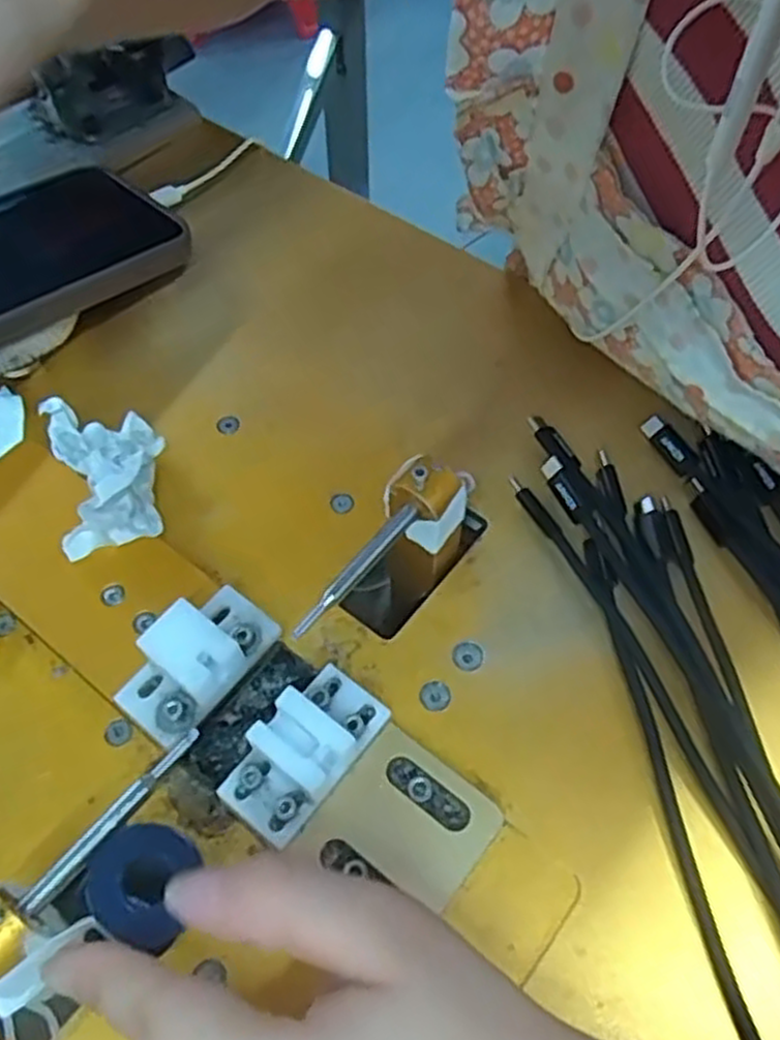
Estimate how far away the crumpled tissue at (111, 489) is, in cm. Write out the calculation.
Opposite edges: (71, 407), (71, 562)
Physical size ≈ 5.6 cm
Size in pixels = 562 - 407 = 155 px
Focal length ≈ 800 px
Depth = focal length × physical size / size in pixels = 800 × 5.6 / 155 = 28.9 cm
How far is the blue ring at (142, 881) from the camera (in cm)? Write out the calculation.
Opposite edges: (157, 823), (121, 942)
Physical size ≈ 3.2 cm
Size in pixels = √((157 - 121)² + (942 - 823)²) = 124 px
Depth = focal length × physical size / size in pixels = 800 × 3.2 / 124 = 20.6 cm
